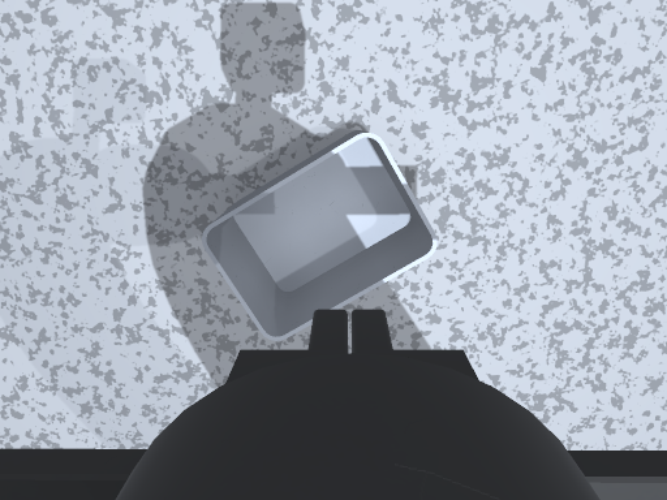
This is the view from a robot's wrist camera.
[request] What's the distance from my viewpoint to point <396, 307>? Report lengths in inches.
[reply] Looking through the camera, point <396, 307> is about 15.9 inches away.
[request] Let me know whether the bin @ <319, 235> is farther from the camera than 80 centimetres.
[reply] no
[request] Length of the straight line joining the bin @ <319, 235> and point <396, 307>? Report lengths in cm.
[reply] A straight line from the bin @ <319, 235> to point <396, 307> would be 8.1 centimetres long.
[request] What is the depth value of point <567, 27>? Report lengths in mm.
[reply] From the lens, point <567, 27> is about 358 millimetres away.
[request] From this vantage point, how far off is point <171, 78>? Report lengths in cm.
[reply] Point <171, 78> lies at roughly 36.4 centimetres from the camera.
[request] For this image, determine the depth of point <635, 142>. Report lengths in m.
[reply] In camera coordinates, point <635, 142> has a depth of 0.376 metres.
